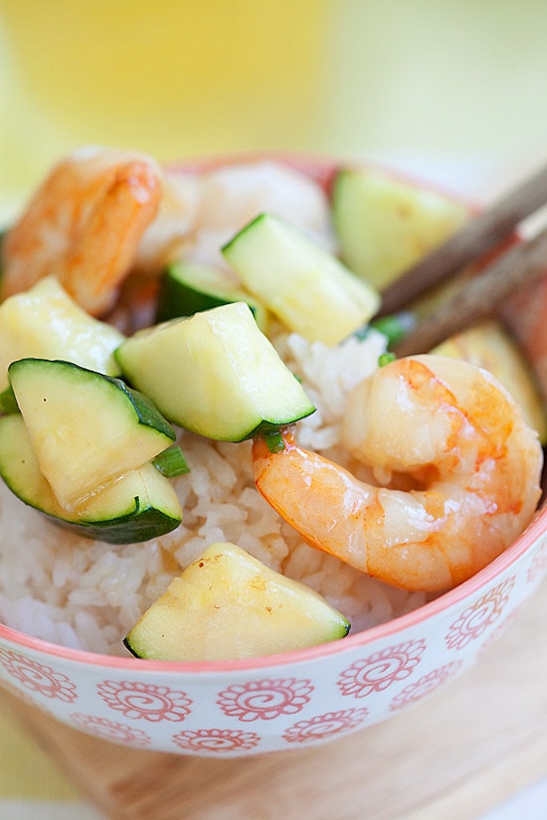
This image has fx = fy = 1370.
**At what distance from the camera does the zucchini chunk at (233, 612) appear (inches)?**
9.0 inches.

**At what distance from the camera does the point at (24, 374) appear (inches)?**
9.5 inches.

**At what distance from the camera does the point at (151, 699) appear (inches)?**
9.0 inches.

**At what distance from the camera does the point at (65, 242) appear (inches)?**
11.5 inches.

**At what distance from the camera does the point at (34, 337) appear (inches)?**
10.0 inches.

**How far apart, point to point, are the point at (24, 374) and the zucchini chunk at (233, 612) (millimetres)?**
56 millimetres.

